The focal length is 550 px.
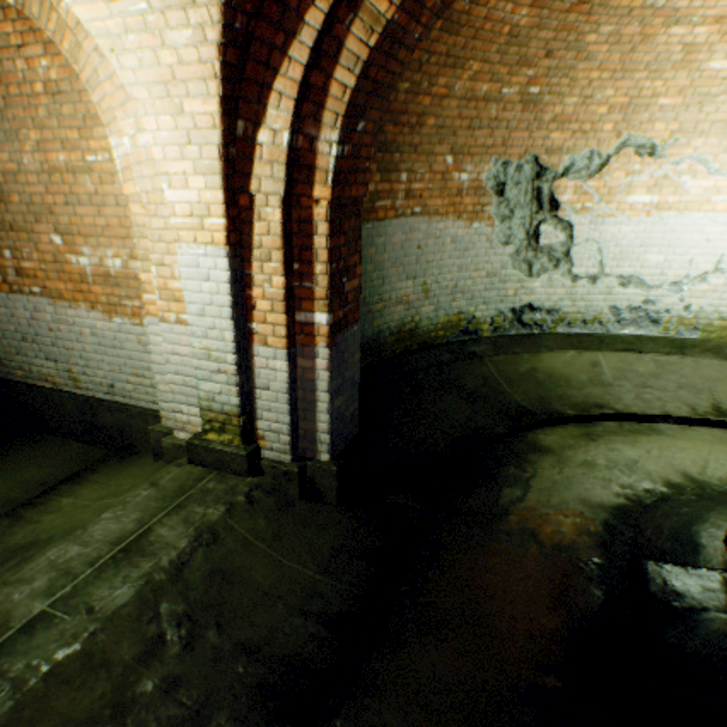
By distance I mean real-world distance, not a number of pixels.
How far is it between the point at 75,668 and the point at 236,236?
9.78ft

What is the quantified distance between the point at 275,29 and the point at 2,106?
3.22 meters

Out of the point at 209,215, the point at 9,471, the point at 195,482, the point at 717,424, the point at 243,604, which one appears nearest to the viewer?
the point at 243,604

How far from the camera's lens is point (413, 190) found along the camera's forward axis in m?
6.49

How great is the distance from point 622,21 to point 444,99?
1.99m

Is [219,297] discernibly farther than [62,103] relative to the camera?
No

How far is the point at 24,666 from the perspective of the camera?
264 centimetres

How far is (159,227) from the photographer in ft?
14.3

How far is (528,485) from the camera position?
5.45m

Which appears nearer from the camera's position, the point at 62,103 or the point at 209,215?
the point at 209,215

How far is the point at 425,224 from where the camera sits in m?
6.79

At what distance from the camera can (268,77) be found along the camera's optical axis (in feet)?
12.1

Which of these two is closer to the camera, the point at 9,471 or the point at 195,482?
the point at 195,482

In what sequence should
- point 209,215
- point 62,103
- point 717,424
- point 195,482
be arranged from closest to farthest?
point 209,215, point 195,482, point 62,103, point 717,424

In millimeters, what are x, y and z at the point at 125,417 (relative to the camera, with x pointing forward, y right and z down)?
(5670, -2554, 589)

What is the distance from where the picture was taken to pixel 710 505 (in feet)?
16.2

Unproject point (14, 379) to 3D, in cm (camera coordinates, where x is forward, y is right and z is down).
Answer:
(631, -418, 21)

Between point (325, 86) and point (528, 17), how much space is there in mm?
3337

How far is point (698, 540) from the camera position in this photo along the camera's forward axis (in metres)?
4.42

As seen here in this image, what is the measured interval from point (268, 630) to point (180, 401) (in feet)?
7.53

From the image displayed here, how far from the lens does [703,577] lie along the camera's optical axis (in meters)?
3.99

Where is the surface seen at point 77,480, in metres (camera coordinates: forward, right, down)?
(5.05, -2.78, 1.14)

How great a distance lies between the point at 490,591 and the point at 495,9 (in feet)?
17.4
